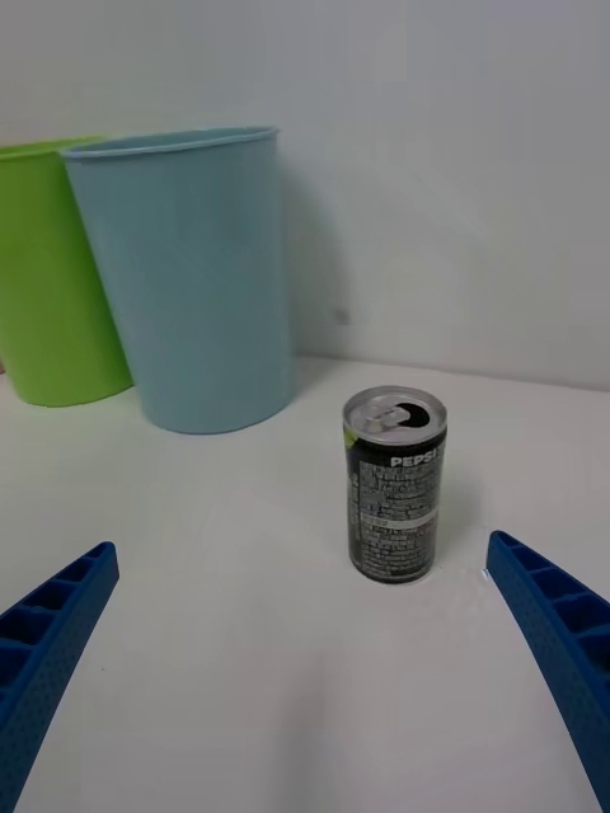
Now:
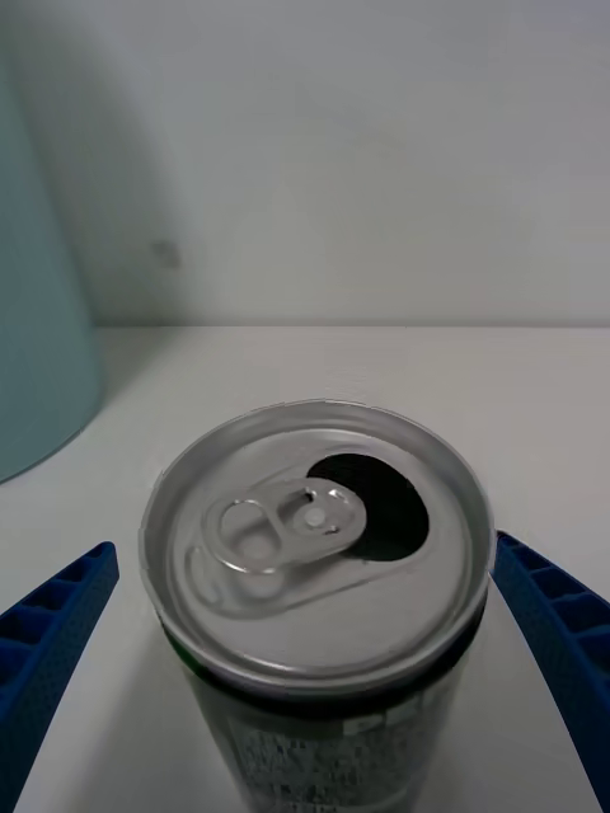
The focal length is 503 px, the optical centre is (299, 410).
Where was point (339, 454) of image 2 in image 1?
[404, 402]
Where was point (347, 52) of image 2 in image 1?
[464, 214]
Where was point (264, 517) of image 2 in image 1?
[379, 414]
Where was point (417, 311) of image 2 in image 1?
[501, 368]
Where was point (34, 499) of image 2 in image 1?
[257, 440]
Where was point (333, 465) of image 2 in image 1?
[402, 404]
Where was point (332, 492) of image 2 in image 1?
[400, 409]
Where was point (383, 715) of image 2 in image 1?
[402, 459]
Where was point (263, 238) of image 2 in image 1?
[402, 312]
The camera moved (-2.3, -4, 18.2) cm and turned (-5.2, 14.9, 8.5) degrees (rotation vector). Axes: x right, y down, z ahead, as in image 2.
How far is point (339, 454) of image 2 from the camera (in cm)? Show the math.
Match in image 1: (404, 402)
Lens distortion: small
Corrected for the turn = (404, 402) rotated by (5.2, -14.9, -8.5) degrees = (267, 351)
Disparity in y = 351 − 454 = -103 px
Pixels from centre = 351 − 410 = -59 px
Depth = (focal length × move down − pixels from centre × move ahead) ÷ disparity = (503 × (-4) − (-59) × 18.2) ÷ (-103) = (-2012 − (-1073.8)) ÷ (-103) = -938.2 ÷ (-103) = 9.1 cm
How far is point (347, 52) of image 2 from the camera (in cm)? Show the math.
Match in image 1: (464, 214)
Lens distortion: too large to triangulate
Depth by eye ≈ 24.4 cm
